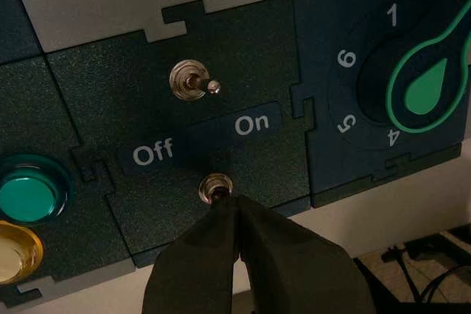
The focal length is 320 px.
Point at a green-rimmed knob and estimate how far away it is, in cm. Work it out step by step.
Pixel: (29, 183)
Edge pixels: (13, 220), (45, 157)
Apparent size = √((45 − 13)² + (220 − 157)²) = 71 px
Real size ≈ 2.8 cm
Distance = focal length × real size / apparent size = 320 × 2.8 / 71 = 12.6 cm
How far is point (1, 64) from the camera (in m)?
0.113
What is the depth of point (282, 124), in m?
0.153
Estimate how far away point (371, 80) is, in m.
0.145
